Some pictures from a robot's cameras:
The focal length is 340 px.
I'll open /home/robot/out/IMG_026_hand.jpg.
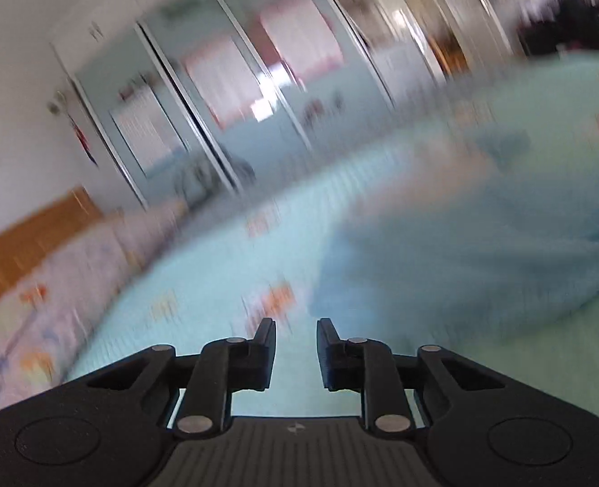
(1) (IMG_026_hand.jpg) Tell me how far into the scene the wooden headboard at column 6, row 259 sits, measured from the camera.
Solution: 1.03 metres.
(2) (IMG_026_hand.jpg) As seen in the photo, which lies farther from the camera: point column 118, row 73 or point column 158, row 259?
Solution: Point column 118, row 73.
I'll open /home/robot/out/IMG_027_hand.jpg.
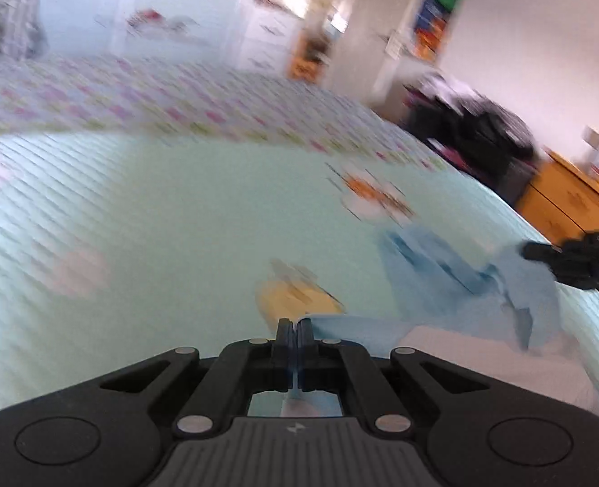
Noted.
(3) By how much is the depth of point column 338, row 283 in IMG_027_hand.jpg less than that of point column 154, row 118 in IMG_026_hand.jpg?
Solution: 2.02 metres.
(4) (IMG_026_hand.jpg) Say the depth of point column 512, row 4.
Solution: 1.71 metres.
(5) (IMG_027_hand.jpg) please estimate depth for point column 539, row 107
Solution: 1.48 metres.
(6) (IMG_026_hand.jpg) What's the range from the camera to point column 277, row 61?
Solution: 2.21 metres.
